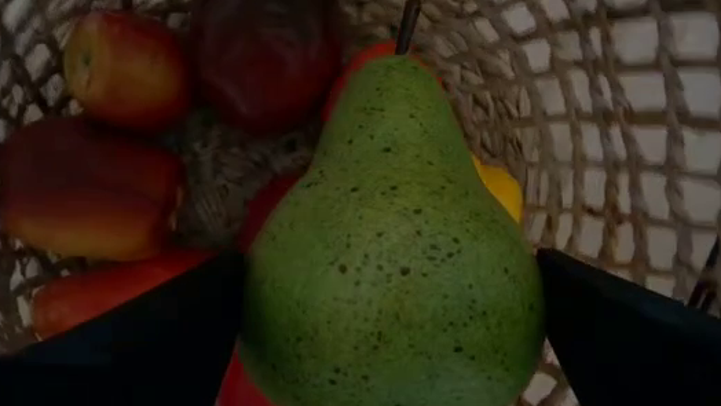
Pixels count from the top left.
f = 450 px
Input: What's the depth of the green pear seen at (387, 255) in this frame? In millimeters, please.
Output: 86 mm
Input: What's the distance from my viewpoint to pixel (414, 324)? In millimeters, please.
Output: 83 mm
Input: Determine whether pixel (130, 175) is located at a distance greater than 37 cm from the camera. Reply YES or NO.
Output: NO
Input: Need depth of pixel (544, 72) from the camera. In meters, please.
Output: 0.25 m
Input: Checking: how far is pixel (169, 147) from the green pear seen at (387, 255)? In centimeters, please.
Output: 22 cm
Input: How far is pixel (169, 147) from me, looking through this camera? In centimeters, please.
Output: 26 cm
